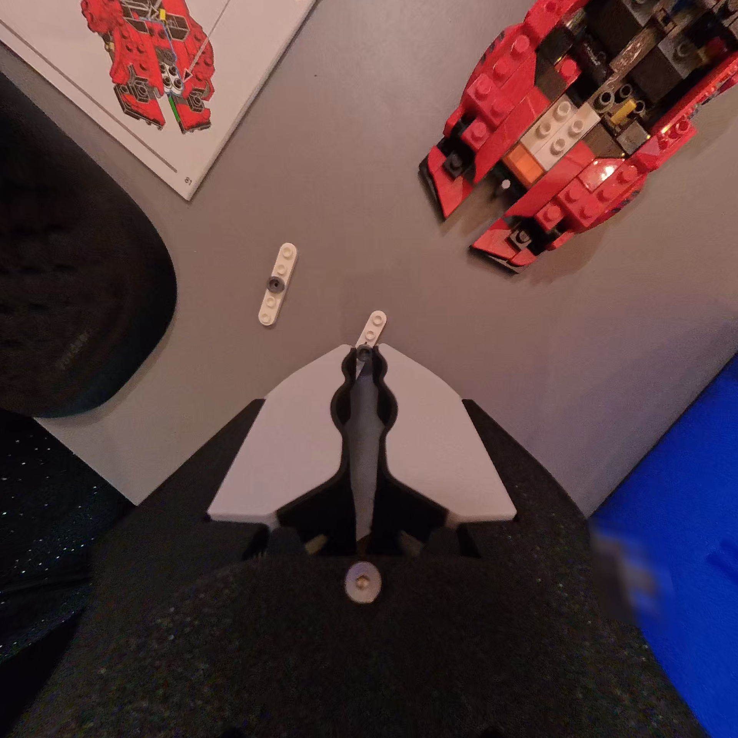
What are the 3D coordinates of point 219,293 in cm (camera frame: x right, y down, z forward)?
(-7.3, -3.7, 15.2)

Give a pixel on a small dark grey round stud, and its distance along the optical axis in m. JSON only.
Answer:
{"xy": [364, 354], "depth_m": 0.153}

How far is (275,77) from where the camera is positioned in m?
0.131

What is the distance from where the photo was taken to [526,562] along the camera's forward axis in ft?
0.183

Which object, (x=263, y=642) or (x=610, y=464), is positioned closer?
(x=263, y=642)

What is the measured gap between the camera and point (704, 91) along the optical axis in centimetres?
10.0

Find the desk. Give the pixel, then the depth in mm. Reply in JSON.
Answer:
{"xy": [359, 223], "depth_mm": 141}

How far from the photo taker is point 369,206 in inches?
5.47

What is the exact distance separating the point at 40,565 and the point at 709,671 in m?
0.347

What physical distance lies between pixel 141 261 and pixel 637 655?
19.2 centimetres

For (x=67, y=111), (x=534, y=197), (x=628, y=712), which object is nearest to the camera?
(x=628, y=712)

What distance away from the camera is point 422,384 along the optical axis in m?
0.101

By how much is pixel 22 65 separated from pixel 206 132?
8.5 cm

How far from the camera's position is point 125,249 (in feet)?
0.443

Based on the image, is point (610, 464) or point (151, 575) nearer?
point (151, 575)

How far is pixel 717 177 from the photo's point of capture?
12.7cm

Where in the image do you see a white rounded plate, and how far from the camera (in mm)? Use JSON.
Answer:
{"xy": [372, 331], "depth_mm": 147}

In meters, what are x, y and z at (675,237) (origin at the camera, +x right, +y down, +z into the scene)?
(0.132, -0.057, 0.133)

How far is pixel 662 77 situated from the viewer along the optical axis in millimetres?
117

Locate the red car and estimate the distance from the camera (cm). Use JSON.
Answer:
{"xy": [579, 120], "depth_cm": 11.4}

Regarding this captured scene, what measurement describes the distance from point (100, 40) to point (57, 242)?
3.42 inches
